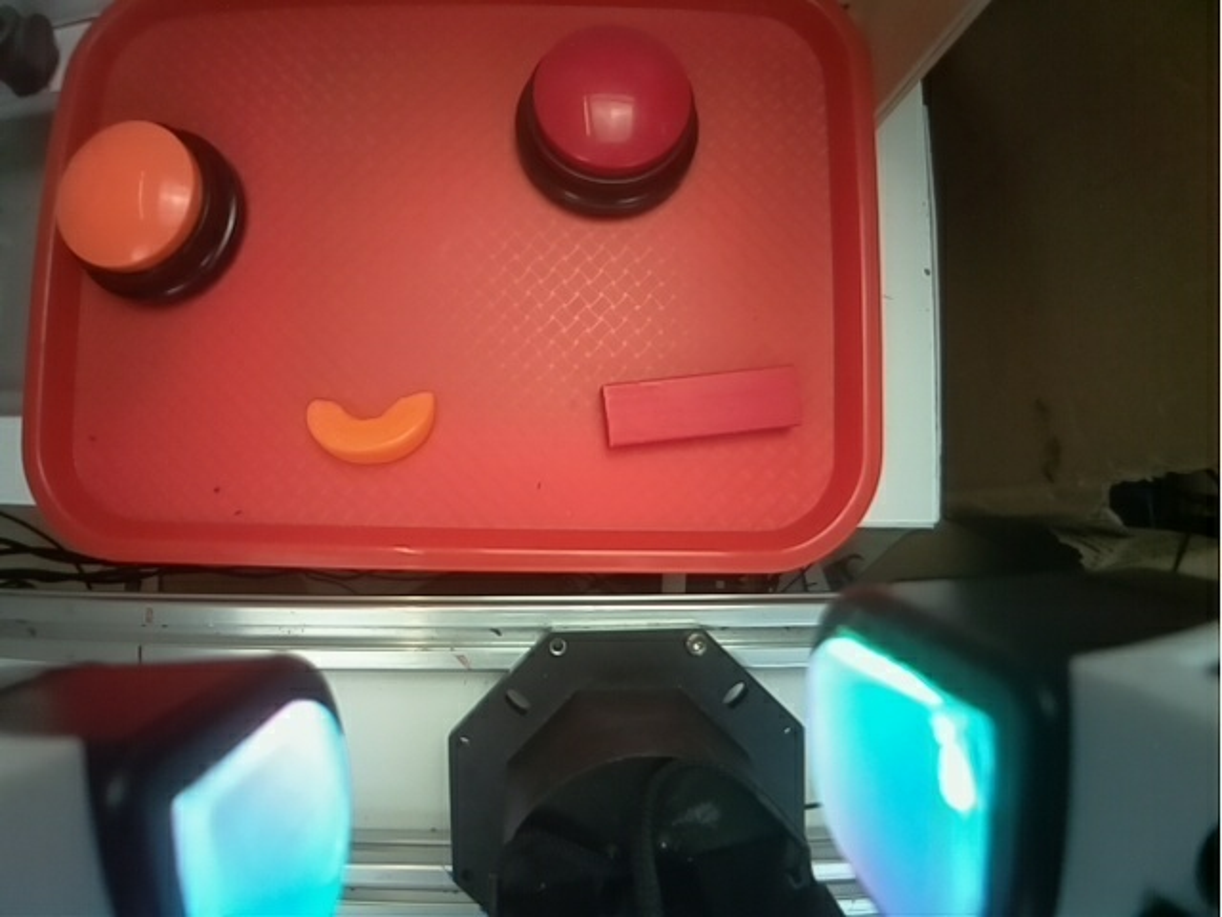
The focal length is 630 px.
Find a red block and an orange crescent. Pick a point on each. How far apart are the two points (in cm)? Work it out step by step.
Red block: pixel (701, 405), depth ≈ 28.6 cm
Orange crescent: pixel (373, 430), depth ≈ 28.4 cm
Difference across the image ≈ 14.9 cm
Depth difference = 28.6 − 28.4 = 0.2 cm
Distance = √(difference across the image² + depth difference²) = √(14.9² + 0.2²) = 14.9 cm
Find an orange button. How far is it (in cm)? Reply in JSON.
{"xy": [140, 201], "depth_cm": 26.1}
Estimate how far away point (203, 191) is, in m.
0.271
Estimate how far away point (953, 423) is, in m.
0.304
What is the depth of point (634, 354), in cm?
29.7
